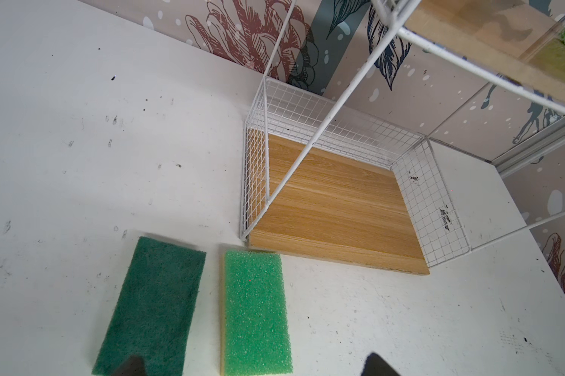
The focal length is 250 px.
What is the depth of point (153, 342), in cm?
21.7
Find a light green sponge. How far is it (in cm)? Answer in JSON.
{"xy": [253, 313], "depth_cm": 26.0}
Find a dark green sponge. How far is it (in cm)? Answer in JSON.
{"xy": [153, 305], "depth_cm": 22.9}
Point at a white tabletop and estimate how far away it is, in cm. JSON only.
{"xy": [9, 156], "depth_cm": 26.6}
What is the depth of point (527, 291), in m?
0.48
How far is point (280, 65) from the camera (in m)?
0.52
